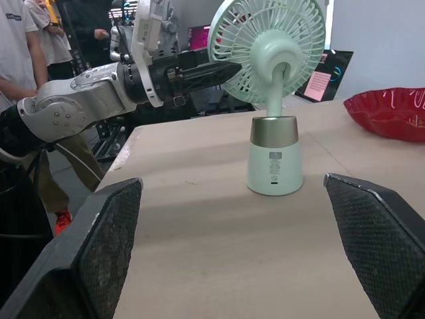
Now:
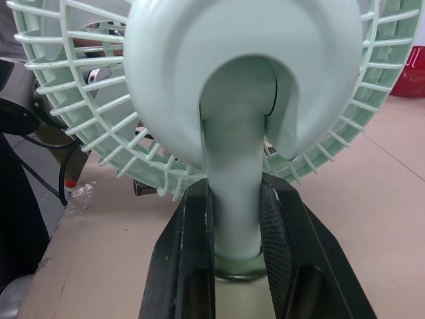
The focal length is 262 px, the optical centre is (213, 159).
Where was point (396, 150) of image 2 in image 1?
hidden
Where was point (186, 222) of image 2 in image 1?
on the gripper
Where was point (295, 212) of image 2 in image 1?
on the gripper
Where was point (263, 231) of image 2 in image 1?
on the gripper
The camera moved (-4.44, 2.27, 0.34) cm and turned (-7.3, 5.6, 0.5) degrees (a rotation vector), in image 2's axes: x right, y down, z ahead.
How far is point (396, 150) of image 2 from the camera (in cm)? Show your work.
In image 1: hidden, so can't triangulate
Depth by eye ≈ 34.0 cm
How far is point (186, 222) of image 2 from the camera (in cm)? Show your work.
In image 1: it moves with the camera, so can't triangulate
Depth by eye ≈ 6.6 cm
